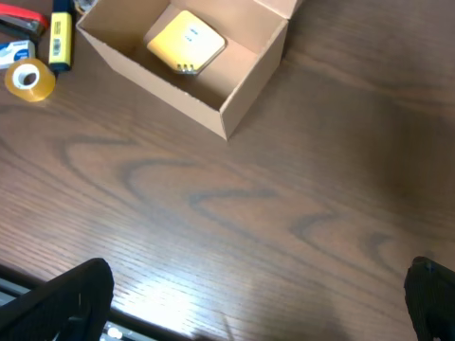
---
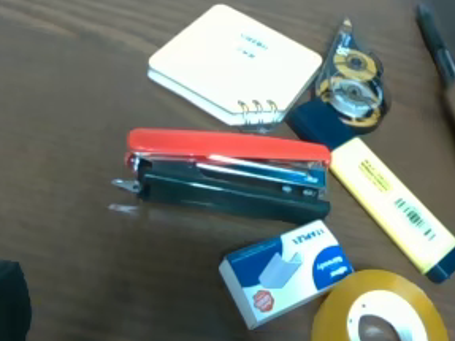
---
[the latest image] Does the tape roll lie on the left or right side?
right

